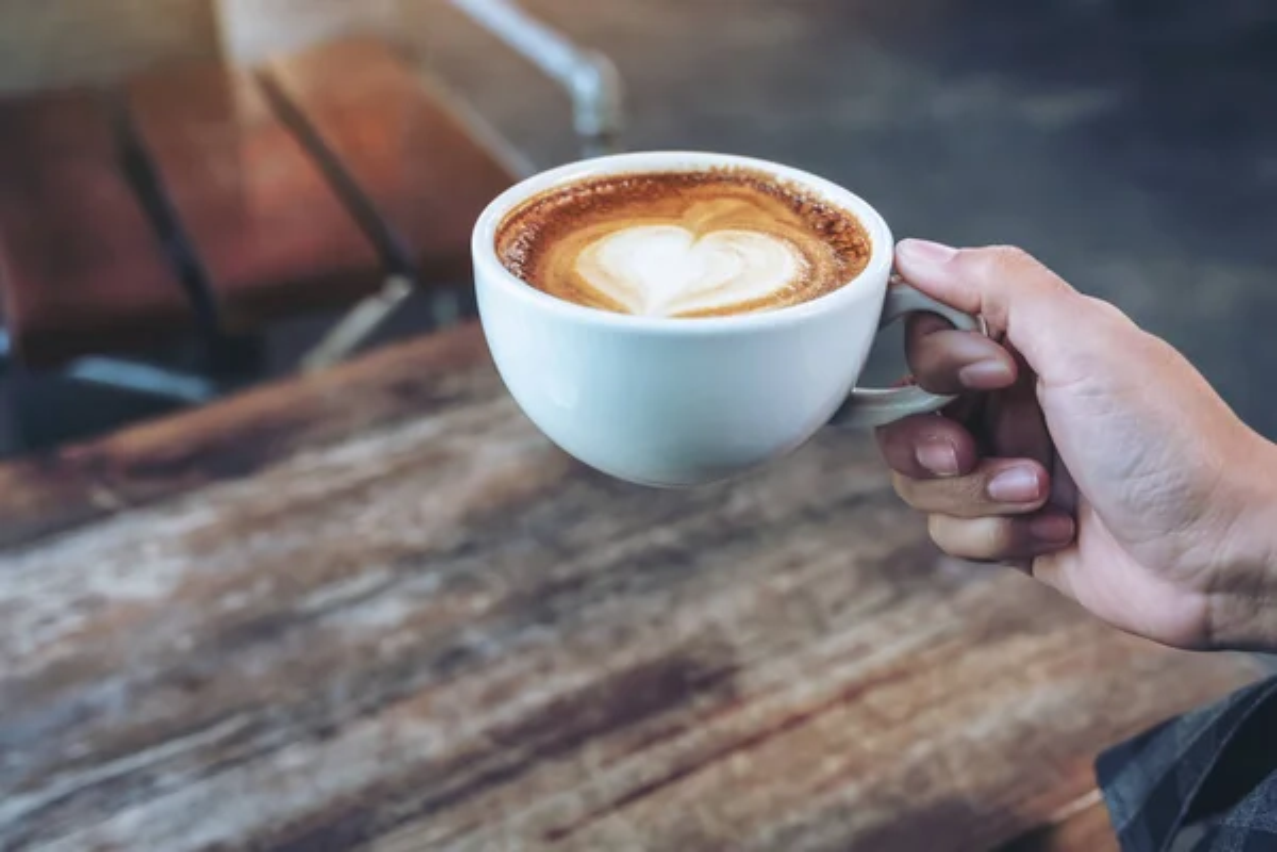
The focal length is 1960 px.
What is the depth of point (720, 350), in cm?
44.7
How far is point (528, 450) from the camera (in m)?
0.689
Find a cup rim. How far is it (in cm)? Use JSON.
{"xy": [680, 165], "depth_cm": 53.9}
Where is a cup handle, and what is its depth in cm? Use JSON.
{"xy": [901, 397], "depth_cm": 50.7}
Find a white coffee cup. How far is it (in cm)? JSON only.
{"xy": [694, 365], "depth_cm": 44.8}
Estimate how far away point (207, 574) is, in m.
0.622
